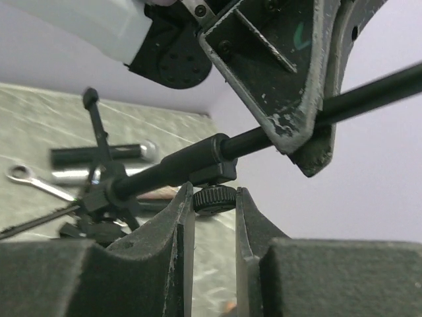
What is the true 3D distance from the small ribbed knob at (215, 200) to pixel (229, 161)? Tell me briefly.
My estimate is 24 mm.
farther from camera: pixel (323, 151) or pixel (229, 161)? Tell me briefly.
Pixel (229, 161) is the farther one.
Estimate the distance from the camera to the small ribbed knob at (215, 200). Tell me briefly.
That's 121 mm.
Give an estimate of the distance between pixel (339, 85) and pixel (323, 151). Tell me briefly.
Best guess: 35 mm.
